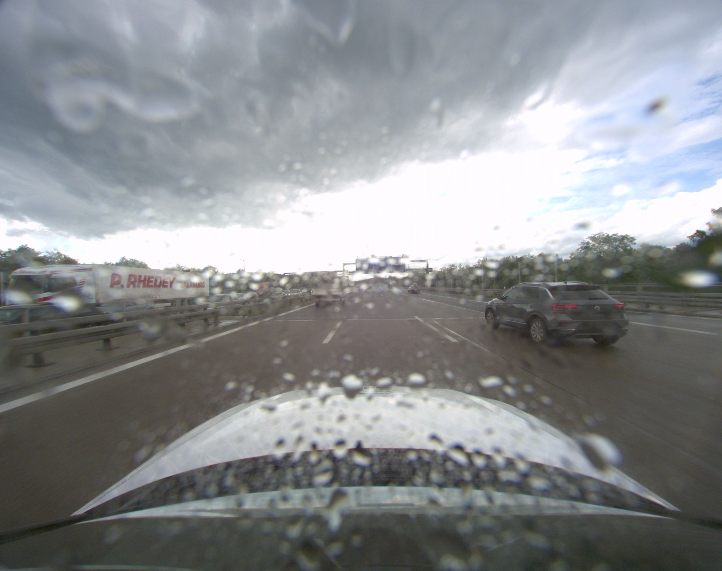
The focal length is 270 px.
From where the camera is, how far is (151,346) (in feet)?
22.3

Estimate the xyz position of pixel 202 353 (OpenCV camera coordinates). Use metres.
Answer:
(-3.73, 1.58, 6.18)

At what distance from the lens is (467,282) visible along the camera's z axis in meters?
47.4

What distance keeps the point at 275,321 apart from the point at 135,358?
235 inches

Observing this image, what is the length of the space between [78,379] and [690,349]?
11951 mm

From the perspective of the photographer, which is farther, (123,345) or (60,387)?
(123,345)

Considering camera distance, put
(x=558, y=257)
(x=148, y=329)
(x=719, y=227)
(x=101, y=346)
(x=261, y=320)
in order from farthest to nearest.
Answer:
(x=719, y=227) → (x=558, y=257) → (x=261, y=320) → (x=148, y=329) → (x=101, y=346)

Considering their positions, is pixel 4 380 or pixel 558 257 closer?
pixel 4 380

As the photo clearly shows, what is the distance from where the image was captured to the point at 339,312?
49.5 ft

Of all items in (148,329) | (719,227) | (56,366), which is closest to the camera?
(56,366)

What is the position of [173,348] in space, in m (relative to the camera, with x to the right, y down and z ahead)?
(-4.78, 1.60, 6.73)

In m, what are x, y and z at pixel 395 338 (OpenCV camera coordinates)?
(0.82, 1.48, 7.40)

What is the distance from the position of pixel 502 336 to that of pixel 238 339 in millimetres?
7500

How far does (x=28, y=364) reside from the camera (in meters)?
5.09

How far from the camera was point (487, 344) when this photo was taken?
6.62 metres

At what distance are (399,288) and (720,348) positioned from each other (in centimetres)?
6801

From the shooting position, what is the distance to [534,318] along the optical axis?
6770 mm

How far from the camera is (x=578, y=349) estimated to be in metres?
5.36

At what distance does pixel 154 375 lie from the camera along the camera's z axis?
4.68m

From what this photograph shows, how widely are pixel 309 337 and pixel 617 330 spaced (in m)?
6.90

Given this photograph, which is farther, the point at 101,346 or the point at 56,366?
the point at 101,346

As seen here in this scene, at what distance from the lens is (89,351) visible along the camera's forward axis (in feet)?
20.2

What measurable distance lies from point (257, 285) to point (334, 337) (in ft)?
192
